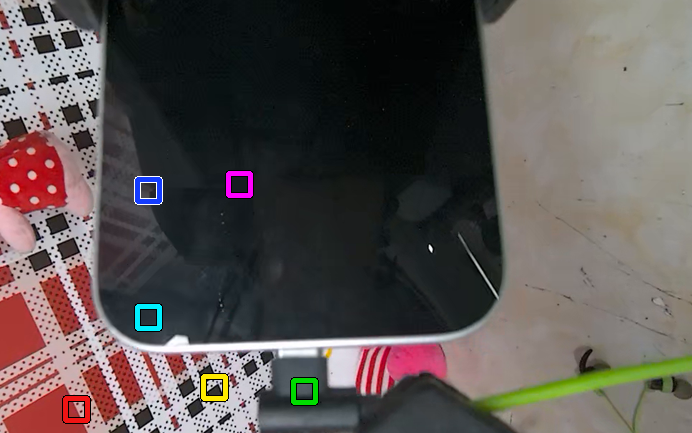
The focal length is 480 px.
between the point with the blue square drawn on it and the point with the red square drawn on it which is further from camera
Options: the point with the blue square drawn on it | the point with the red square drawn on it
the point with the red square drawn on it
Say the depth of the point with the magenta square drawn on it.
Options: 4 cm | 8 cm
8 cm
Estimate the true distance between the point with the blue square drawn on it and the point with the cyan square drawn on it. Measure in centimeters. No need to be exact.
2 cm
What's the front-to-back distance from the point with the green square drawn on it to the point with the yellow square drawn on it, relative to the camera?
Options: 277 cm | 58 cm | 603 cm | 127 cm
58 cm
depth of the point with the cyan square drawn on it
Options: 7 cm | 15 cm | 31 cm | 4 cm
7 cm
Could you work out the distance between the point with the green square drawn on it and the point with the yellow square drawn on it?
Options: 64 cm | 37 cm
64 cm
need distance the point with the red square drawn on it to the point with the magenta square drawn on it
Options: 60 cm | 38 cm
60 cm
